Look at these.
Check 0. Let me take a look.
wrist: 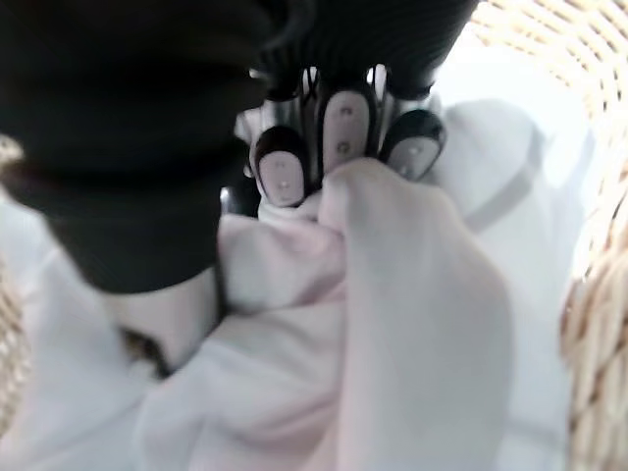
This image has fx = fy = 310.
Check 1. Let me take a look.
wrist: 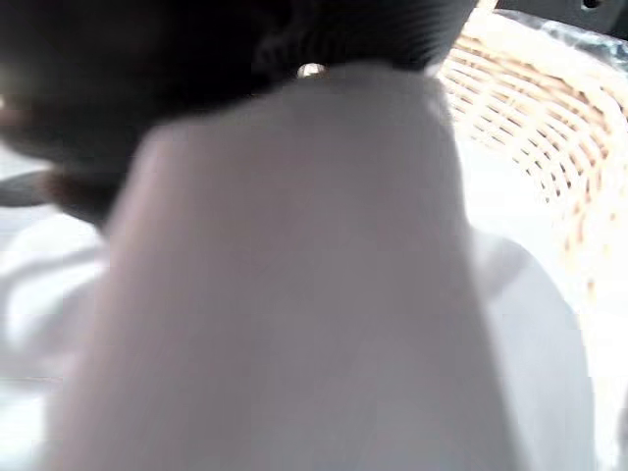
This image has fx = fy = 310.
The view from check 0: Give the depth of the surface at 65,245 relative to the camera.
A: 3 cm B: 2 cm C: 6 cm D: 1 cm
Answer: C: 6 cm
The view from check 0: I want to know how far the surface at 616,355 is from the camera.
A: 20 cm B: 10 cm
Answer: B: 10 cm
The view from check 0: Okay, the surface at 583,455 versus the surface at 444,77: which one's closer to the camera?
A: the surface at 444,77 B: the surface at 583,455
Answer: B: the surface at 583,455
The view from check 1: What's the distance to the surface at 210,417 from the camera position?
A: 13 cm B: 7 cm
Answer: B: 7 cm
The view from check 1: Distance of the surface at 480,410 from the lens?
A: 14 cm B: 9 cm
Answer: B: 9 cm
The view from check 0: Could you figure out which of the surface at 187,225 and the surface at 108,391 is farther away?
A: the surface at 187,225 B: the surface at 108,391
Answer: B: the surface at 108,391
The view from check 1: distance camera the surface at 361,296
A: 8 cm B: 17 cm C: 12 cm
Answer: A: 8 cm
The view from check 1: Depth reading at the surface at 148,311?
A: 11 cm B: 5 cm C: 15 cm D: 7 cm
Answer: D: 7 cm
